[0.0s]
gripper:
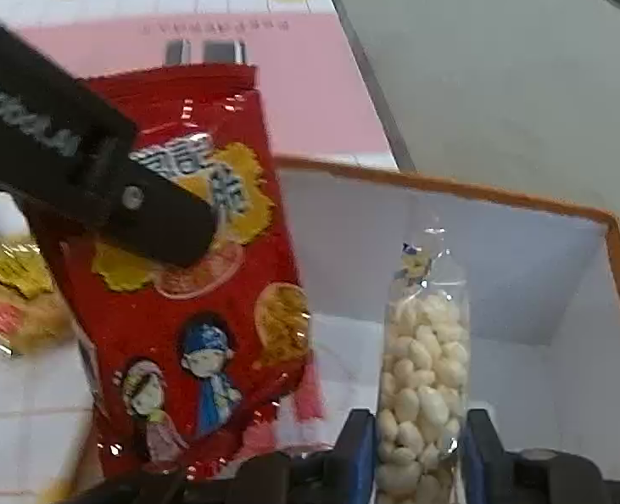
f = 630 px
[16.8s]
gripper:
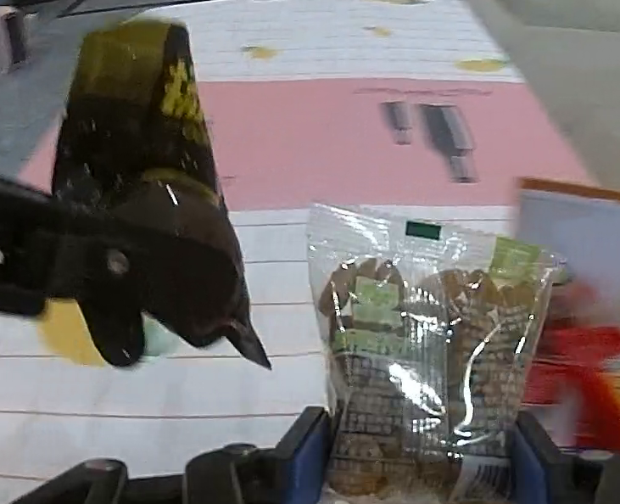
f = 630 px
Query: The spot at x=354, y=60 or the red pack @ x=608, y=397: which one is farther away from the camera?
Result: It would be the spot at x=354, y=60.
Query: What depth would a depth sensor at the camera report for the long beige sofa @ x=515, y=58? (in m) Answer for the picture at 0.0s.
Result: Approximately 0.648 metres.
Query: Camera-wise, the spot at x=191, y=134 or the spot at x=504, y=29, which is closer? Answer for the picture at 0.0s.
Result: The spot at x=191, y=134, I think.
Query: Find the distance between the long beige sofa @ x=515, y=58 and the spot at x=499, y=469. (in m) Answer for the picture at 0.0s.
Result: Looks like 0.635 metres.
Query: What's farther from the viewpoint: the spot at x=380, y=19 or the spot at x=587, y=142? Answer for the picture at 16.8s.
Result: The spot at x=380, y=19 is the farther one.
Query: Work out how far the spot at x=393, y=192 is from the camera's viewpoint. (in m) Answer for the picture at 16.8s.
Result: Somewhere near 0.552 metres.
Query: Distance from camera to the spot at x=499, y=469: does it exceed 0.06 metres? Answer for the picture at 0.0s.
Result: Yes.
